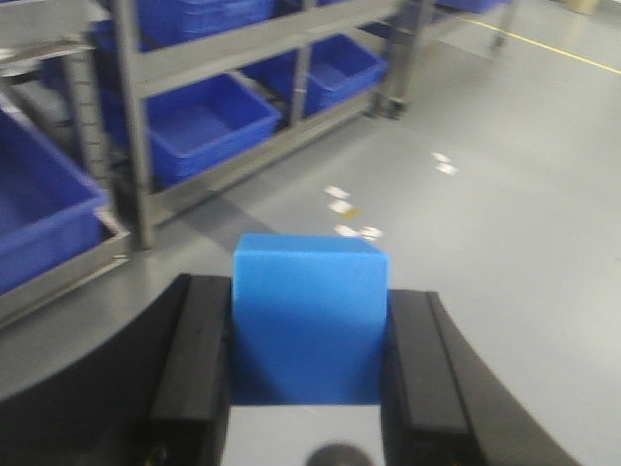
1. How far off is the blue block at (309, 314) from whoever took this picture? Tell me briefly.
In camera coordinates, the blue block at (309, 314) has a depth of 106 mm.
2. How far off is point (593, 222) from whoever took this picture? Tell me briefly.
In camera coordinates, point (593, 222) has a depth of 1811 mm.
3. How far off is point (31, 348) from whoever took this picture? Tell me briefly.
In camera coordinates, point (31, 348) has a depth of 1125 mm.
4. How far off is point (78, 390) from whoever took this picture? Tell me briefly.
In camera coordinates, point (78, 390) has a depth of 74 mm.
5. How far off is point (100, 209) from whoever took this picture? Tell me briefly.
In camera coordinates, point (100, 209) has a depth of 1233 mm.
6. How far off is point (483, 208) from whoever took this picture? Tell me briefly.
In camera coordinates, point (483, 208) has a depth of 1780 mm.
